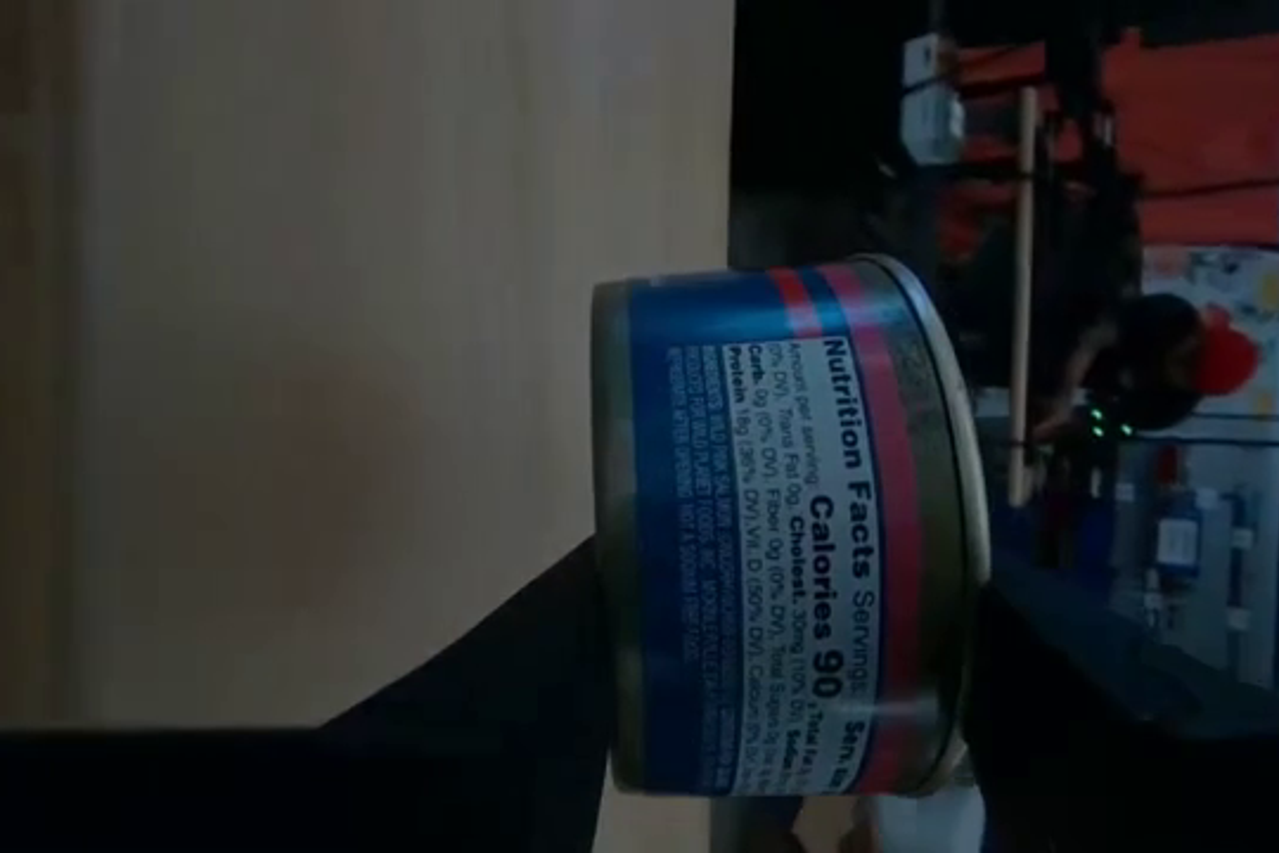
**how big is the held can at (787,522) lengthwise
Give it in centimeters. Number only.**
6.8

